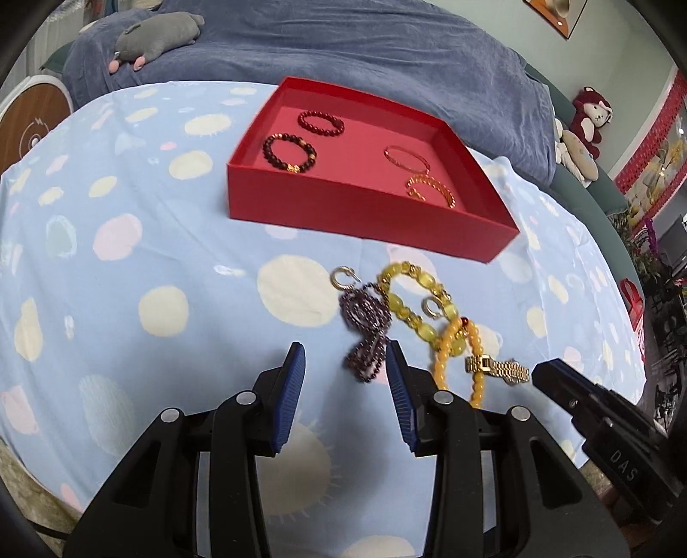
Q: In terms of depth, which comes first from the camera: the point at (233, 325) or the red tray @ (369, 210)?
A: the point at (233, 325)
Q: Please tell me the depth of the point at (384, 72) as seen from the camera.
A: 79.0 centimetres
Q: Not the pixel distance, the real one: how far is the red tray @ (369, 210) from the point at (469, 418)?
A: 14.7 centimetres
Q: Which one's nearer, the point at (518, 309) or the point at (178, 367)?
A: the point at (178, 367)
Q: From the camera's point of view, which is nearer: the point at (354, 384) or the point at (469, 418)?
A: the point at (469, 418)
